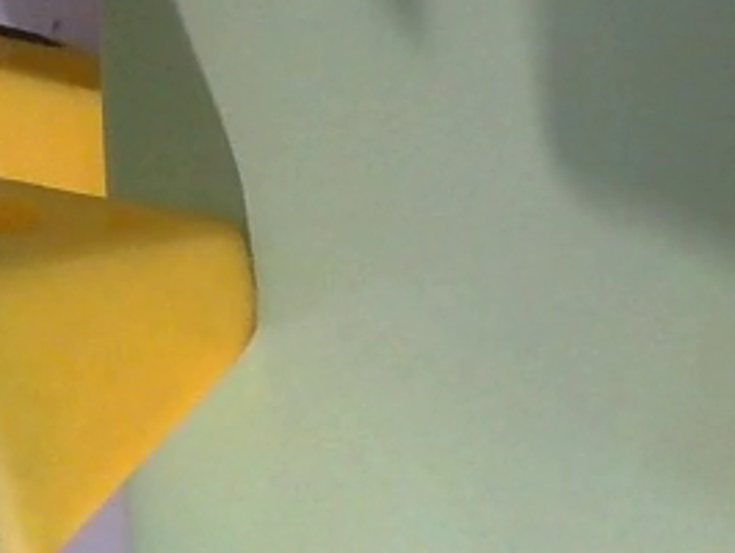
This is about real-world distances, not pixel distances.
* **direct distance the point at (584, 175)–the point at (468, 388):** 3.2 cm
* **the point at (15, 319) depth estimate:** 10.3 cm
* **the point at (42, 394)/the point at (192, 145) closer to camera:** the point at (42, 394)
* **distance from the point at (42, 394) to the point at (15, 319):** 0.8 cm
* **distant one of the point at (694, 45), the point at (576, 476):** the point at (576, 476)
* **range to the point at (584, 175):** 10.9 cm
